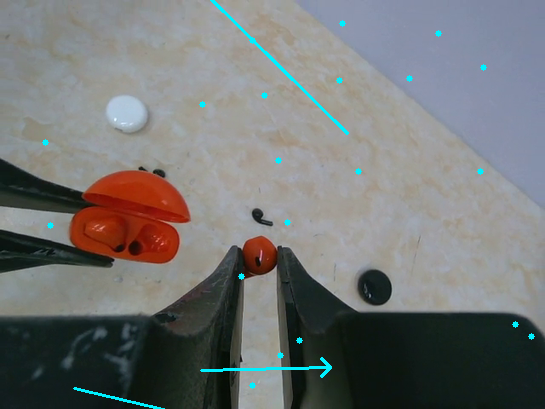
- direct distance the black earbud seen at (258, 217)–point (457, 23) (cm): 41.0
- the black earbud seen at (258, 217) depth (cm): 44.1
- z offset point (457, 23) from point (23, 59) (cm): 7.8
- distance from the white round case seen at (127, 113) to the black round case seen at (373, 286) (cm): 39.1
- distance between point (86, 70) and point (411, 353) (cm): 51.3
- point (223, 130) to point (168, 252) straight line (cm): 33.6
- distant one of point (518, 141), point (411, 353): point (518, 141)
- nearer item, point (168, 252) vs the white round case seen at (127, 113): point (168, 252)
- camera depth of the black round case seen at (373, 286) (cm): 45.2
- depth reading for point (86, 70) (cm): 43.2
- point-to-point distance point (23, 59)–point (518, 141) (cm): 75.6
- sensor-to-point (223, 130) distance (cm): 47.0
